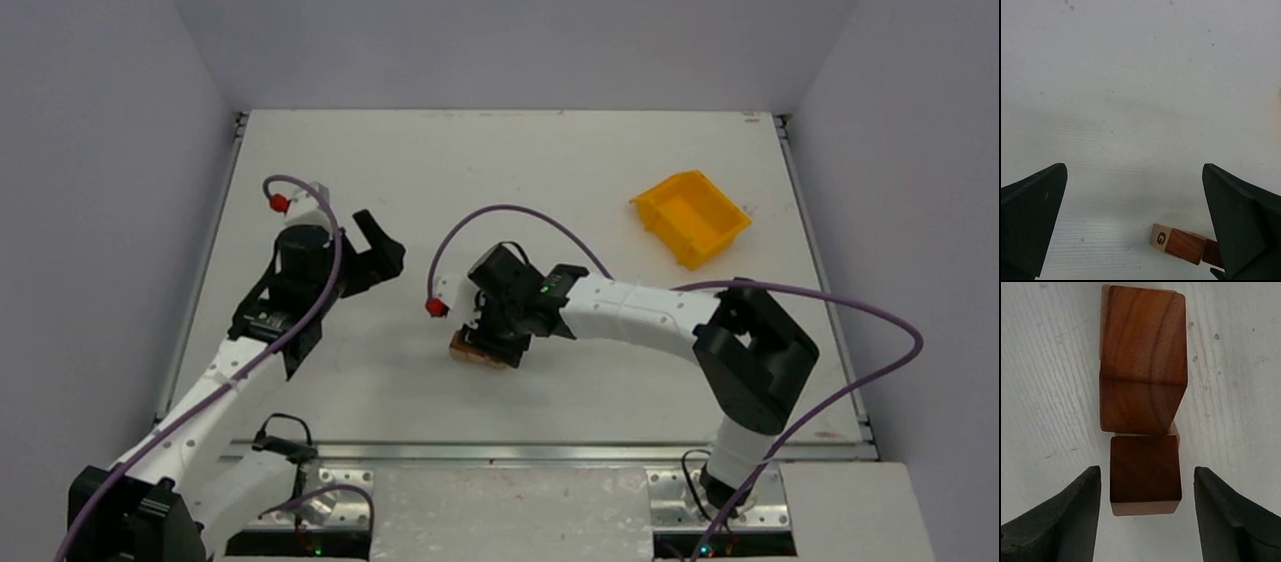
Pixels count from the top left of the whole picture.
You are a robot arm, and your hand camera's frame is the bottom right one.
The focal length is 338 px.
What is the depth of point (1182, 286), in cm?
16.9
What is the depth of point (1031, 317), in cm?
16.9
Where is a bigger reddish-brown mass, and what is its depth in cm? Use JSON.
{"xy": [1141, 359], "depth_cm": 12.3}
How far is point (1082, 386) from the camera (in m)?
0.182
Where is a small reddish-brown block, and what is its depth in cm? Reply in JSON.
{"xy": [1144, 484], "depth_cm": 14.9}
